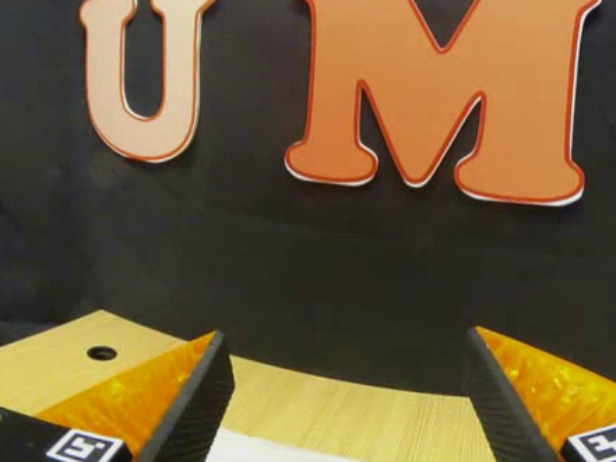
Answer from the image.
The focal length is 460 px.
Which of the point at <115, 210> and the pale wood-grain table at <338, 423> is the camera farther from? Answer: The point at <115, 210>.
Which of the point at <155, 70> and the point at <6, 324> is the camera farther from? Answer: The point at <6, 324>.
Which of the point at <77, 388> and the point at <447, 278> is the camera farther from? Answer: The point at <77, 388>.
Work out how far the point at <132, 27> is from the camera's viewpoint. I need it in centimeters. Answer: Around 60.4 centimeters.
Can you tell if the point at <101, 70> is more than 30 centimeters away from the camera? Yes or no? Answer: Yes.
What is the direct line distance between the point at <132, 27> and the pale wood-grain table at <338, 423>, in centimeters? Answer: Around 75.4 centimeters.
